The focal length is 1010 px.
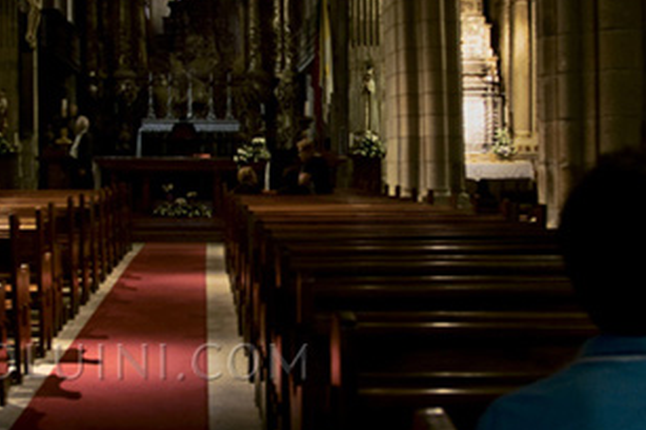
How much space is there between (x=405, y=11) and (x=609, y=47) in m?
5.40

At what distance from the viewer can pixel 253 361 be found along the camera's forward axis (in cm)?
647

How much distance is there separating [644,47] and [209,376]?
4320mm

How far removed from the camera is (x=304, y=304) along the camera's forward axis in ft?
10.9

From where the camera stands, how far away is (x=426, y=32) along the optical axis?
12.9 m

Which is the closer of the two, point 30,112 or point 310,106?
point 30,112

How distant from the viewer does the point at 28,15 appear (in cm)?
1831

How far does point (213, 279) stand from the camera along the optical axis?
11561 mm

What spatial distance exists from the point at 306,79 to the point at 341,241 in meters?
20.2

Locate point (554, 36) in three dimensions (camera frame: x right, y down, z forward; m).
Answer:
(1.93, -1.48, 8.34)

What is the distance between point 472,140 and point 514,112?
1.13m

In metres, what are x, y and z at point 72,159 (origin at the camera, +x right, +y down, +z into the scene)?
(-4.65, -1.04, 18.62)

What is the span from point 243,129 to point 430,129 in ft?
48.2

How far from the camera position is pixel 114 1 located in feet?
93.2

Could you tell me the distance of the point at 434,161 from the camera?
13.0m

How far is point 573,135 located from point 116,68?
21.8 m

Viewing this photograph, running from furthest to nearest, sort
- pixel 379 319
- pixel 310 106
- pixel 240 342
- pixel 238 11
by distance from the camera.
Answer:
pixel 238 11, pixel 310 106, pixel 240 342, pixel 379 319

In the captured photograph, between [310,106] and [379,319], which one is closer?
[379,319]

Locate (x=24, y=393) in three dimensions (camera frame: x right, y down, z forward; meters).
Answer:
(-1.78, 1.05, 6.06)

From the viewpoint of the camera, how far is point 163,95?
28.1 meters

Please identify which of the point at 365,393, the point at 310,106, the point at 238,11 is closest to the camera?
the point at 365,393

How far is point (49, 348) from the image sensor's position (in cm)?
726

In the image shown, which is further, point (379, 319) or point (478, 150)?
point (478, 150)
